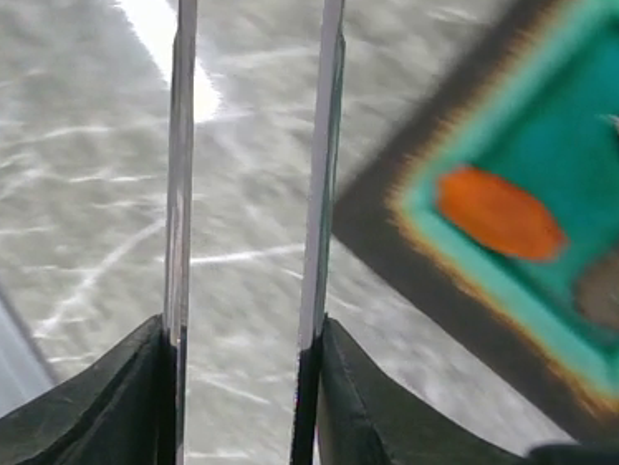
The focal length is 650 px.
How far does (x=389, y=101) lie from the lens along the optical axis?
341 mm

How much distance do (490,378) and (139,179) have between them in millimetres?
226

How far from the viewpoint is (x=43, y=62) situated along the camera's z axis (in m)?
0.363

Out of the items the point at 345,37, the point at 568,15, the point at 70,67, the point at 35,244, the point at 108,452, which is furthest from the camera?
the point at 35,244

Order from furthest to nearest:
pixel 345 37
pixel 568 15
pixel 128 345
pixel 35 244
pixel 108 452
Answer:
pixel 35 244 > pixel 345 37 > pixel 568 15 > pixel 128 345 > pixel 108 452

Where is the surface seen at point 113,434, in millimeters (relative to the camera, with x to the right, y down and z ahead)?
(-28, 29, 90)

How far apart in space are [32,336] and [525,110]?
31.7 centimetres

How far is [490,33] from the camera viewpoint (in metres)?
0.307

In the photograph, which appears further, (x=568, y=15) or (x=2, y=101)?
(x=2, y=101)

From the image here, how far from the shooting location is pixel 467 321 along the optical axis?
33.8 centimetres

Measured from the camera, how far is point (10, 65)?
0.366m

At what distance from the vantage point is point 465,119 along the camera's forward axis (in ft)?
1.053

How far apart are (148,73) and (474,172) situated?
0.181m

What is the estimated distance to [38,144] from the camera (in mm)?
374

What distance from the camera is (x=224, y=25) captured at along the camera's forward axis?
0.345 m

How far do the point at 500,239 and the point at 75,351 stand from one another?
0.859 feet

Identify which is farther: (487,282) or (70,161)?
(70,161)

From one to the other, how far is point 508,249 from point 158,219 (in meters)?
0.192

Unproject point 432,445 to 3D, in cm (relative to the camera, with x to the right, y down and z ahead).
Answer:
(1.5, 2.5, 7.8)

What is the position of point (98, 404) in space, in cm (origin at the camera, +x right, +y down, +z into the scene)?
(-3.0, 2.4, 9.0)

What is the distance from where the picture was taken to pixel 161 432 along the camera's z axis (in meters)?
0.125

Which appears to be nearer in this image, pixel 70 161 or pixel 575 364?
pixel 575 364

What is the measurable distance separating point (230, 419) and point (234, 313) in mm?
69
